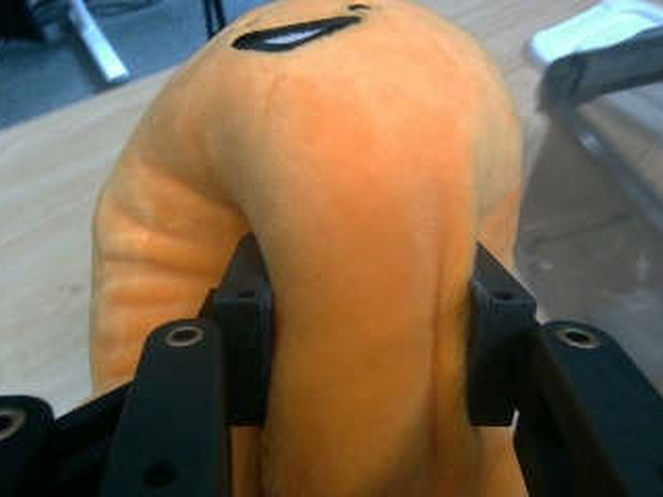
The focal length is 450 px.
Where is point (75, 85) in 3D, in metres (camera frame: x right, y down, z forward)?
(-0.845, -0.537, 1.443)

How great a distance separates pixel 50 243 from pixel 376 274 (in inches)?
12.94

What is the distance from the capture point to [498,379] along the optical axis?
0.269ft

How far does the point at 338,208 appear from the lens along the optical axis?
0.253ft

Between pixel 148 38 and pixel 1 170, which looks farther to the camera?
pixel 148 38

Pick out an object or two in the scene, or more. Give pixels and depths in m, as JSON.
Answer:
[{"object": "toy", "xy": [361, 208], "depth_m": 0.077}]

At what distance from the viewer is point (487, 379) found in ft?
0.268

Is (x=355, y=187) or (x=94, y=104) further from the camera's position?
(x=94, y=104)

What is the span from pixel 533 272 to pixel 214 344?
28.9 cm

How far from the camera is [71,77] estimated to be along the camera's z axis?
4.810 ft

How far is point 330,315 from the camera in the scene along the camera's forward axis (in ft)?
0.261

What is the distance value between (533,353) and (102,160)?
0.386m

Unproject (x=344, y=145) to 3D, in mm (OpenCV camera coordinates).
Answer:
(2, -17, 77)

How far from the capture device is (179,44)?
1.549 m

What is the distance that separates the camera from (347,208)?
0.077m

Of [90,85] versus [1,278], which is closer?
[1,278]

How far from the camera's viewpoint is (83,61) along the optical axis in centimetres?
151.9

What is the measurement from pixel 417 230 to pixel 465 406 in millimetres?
34
